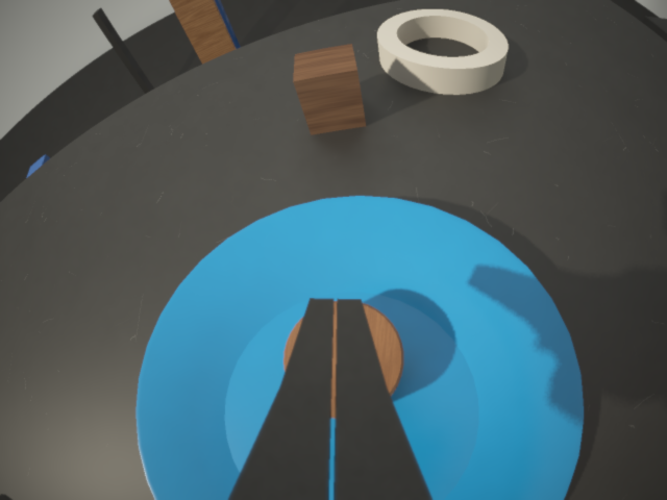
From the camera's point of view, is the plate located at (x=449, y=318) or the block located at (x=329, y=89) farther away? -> the block
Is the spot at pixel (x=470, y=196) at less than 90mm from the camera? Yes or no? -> no
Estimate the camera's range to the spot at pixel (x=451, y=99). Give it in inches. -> about 8.5in
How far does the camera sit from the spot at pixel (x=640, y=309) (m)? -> about 0.128m
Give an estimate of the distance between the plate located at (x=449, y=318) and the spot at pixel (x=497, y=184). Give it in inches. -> about 3.5in
